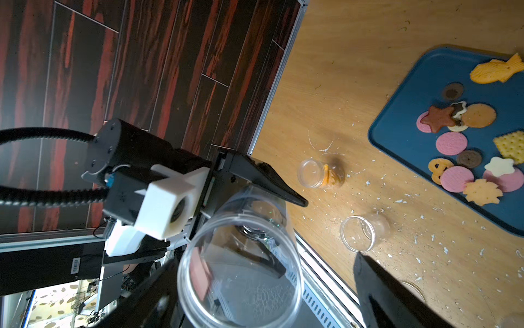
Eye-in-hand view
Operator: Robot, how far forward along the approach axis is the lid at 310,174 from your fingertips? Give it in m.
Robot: ~0.31 m
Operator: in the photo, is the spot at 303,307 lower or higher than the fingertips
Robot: lower
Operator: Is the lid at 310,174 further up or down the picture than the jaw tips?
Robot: up
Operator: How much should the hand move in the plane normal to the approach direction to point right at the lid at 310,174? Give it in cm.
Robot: right by 10 cm, down by 13 cm
